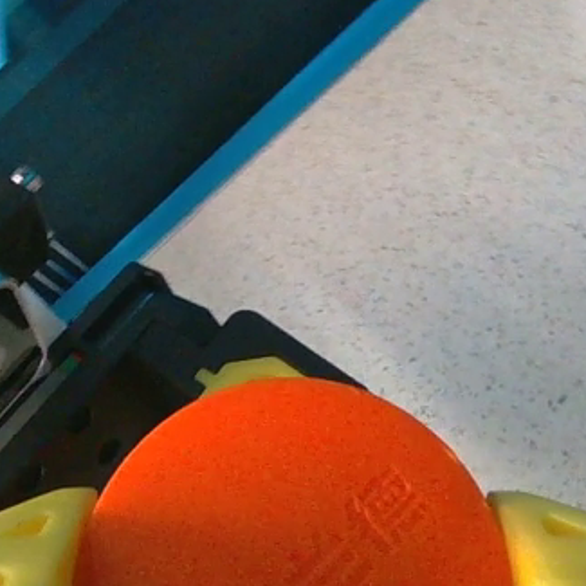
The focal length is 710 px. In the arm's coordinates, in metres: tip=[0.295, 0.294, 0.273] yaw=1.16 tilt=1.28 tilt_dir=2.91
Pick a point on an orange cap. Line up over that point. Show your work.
Orange cap: pixel (293, 540)
Going straight down, the gripper lands at: (296, 530)
Error right in the image ≈ 0.006 m
Error up in the image ≈ -0.007 m
Image right, in the arm's axes = (cos(yaw), sin(yaw)) = (cos(1.16), sin(1.16)) = (0.399, 0.917)
Image up, in the arm's axes = (-sin(yaw), cos(yaw)) = (-0.917, 0.399)
Move = error right × image right + error up × image up = 0.006 × (0.399, 0.917) + (-0.007) × (-0.917, 0.399) = (0.009, 0.003) m
Target = tip + move = (0.295, 0.294) + (0.009, 0.003) = (0.304, 0.297) m
Distance to move = √(0.009² + 0.003²) = 0.009 m
Already lined up (within 0.02 m)? 0.009 < 0.02, so yes
